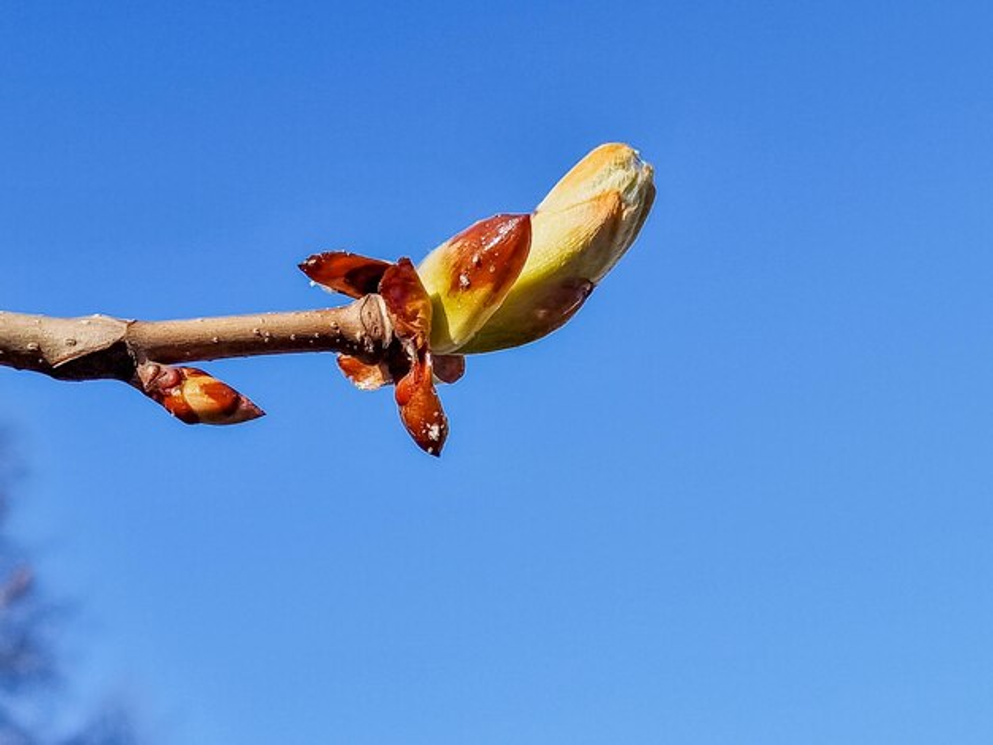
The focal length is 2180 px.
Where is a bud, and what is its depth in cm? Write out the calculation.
Position in the image: (571, 246)
Endpoints: (492, 351), (636, 151)
Size in the image = sqrt((636 - 492)^2 + (351 - 151)^2) = 246 px
Actual size ≈ 3.2 cm
Depth = focal length * actual size / size in the image = 2180 * 3.2 / 246 = 28.4 cm
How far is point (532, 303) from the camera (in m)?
0.286
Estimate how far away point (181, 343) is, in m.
0.261
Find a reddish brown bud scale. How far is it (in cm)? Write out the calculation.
Position in the image: (473, 276)
Endpoints: (432, 349), (514, 214)
Size in the image = sqrt((514 - 432)^2 + (349 - 214)^2) = 158 px
Actual size ≈ 2.0 cm
Depth = focal length * actual size / size in the image = 2180 * 2.0 / 158 = 27.6 cm
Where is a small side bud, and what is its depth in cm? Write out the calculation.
Position in the image: (195, 395)
Endpoints: (138, 376), (262, 416)
Size in the image = sqrt((262 - 138)^2 + (416 - 376)^2) = 130 px
Actual size ≈ 1.6 cm
Depth = focal length * actual size / size in the image = 2180 * 1.6 / 130 = 26.8 cm
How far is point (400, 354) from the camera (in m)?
0.281
